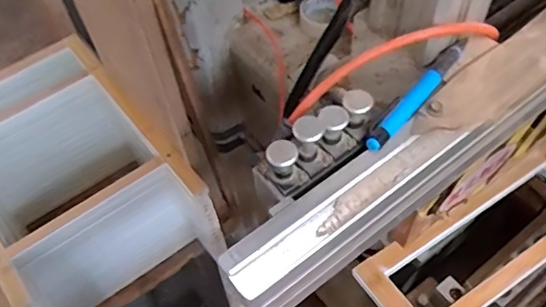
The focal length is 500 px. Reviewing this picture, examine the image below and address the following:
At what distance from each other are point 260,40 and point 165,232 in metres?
0.391

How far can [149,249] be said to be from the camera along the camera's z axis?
872 mm

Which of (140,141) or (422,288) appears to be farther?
(140,141)

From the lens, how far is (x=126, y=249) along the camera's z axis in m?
0.831

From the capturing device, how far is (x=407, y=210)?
1.250 ft

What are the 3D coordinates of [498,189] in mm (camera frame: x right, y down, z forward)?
(246, 40, 534)

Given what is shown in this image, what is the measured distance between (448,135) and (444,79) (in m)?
0.044

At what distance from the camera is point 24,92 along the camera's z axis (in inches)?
37.06

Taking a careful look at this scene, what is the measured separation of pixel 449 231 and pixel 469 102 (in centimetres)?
22.4

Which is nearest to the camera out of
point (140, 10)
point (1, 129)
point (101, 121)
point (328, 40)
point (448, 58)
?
point (448, 58)

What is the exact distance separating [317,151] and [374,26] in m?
0.131

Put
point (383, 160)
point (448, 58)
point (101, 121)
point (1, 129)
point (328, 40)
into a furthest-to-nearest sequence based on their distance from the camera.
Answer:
point (101, 121)
point (1, 129)
point (328, 40)
point (448, 58)
point (383, 160)

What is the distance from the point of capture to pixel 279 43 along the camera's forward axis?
3.104 ft

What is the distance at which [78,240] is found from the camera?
73.8 centimetres

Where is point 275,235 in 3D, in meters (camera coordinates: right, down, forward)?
(0.002, 0.050, 0.299)

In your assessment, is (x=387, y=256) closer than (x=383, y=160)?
No

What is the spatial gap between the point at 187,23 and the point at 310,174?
673 millimetres

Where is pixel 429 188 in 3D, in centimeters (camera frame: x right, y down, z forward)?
(12.1, 2.8, 38.1)

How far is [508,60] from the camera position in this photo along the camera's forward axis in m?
0.369

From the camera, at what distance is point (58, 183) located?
1.014m

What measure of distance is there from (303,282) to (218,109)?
0.767 metres

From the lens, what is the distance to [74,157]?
99.4cm
